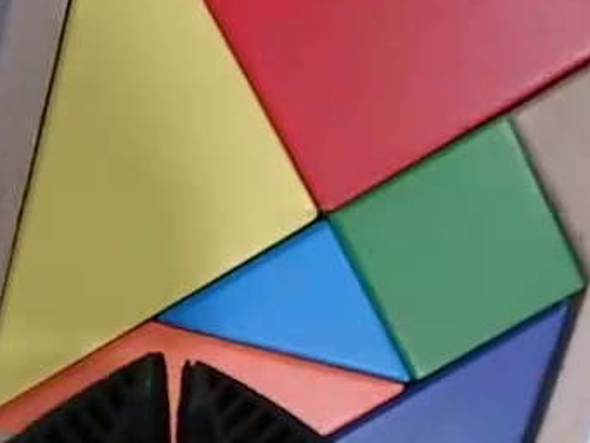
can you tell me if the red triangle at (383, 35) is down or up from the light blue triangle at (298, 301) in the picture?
Up.
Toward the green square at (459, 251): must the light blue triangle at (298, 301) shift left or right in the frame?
Right.
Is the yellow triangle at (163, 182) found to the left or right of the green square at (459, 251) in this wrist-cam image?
Left.
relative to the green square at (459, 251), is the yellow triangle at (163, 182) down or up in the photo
Up.
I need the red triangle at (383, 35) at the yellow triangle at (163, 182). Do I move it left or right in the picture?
Left.
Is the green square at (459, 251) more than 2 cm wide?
Yes.
